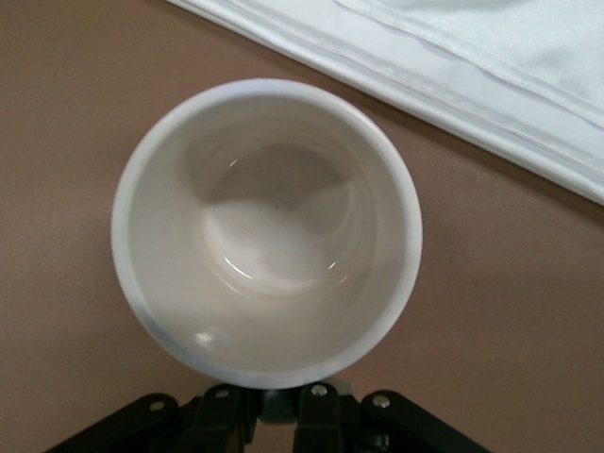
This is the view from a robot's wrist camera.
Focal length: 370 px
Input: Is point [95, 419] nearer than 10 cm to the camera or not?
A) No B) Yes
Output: A
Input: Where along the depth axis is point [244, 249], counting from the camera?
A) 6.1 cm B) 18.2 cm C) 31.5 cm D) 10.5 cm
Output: B
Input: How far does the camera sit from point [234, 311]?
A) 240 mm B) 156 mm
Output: B
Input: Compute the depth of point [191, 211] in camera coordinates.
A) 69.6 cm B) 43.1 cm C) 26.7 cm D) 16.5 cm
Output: D
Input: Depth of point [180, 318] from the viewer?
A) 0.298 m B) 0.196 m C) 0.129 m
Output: C
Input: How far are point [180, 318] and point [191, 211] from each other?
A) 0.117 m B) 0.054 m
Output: B
